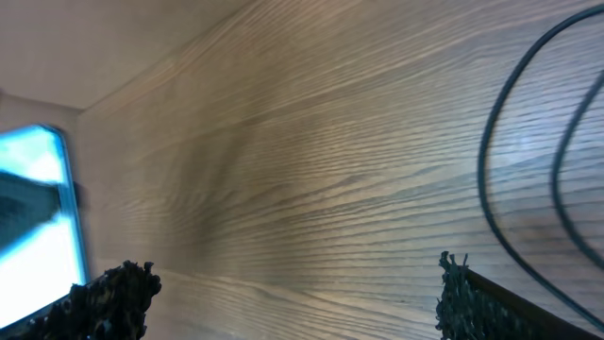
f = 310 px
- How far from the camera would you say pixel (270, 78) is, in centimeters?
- Approximately 38.9 cm.
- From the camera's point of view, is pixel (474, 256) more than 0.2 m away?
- Yes.
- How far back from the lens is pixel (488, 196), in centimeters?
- Approximately 23.6 cm.
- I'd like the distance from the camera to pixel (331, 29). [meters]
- Approximately 0.336 m.
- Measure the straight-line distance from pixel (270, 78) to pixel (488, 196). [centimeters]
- Approximately 27.5 cm.
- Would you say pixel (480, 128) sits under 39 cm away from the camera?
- Yes.
